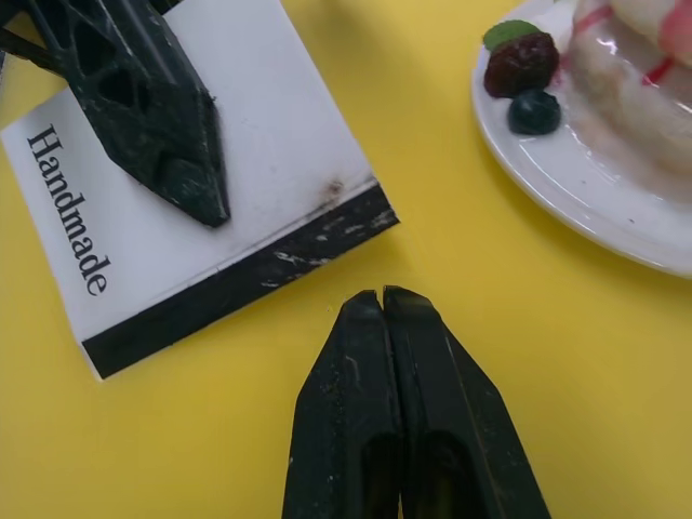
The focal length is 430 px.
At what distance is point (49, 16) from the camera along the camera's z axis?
0.092m

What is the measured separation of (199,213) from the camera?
0.304ft

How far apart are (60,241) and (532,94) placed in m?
0.131

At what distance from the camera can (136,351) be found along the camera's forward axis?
9.9 centimetres

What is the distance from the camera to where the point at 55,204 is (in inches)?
4.20

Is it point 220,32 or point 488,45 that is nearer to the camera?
point 220,32

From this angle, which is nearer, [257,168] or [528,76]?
[257,168]

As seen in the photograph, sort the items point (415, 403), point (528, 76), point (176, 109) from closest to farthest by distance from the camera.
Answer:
point (415, 403) → point (176, 109) → point (528, 76)

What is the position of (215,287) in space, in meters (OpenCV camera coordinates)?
(-0.030, 0.007, 0.097)

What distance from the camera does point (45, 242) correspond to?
0.107 meters

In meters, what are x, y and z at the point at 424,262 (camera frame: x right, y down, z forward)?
(0.019, 0.001, 0.106)

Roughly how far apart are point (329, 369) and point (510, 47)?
10.7 centimetres

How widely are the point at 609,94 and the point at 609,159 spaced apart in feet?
0.051

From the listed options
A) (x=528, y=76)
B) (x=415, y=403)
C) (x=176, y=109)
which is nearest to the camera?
(x=415, y=403)

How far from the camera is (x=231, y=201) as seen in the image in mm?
96

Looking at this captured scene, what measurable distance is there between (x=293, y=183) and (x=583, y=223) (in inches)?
2.77

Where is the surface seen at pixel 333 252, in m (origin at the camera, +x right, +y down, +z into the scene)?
(-0.003, -0.001, 0.093)

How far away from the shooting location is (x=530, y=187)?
0.108 metres

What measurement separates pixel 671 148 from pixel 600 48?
1.17 inches

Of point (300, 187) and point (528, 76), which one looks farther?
point (528, 76)

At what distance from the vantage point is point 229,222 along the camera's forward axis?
0.096m

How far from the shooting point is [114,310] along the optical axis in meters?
0.100

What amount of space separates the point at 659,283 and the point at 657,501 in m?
0.050
